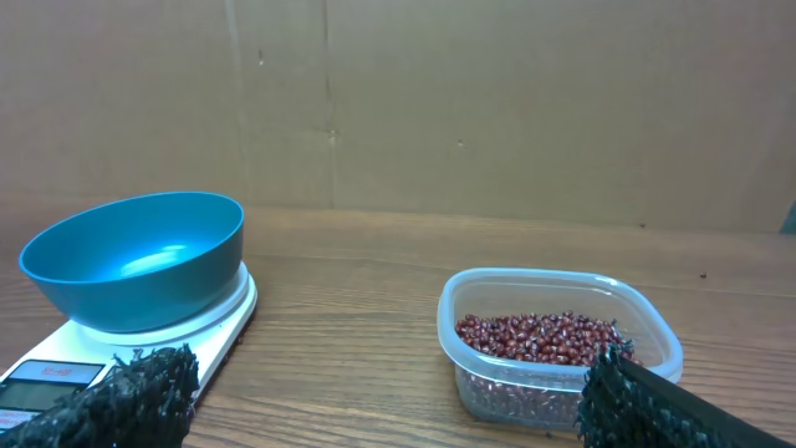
Q: distance from fingertips to the white scale near 214,326? Report lengths in millimeters. Reply in plain English.
A: About 305 millimetres from the white scale near 214,326.
Q: what sideways move puts the gripper in line with the blue bowl near 137,254? Report lengths in millimeters. Reply in plain English.
A: That's 264 millimetres to the left.
Q: How much more must the gripper move forward for its fingers to be level with the blue bowl near 137,254? Report lengths in millimeters. Reply in plain English.
A: 284 millimetres ahead.
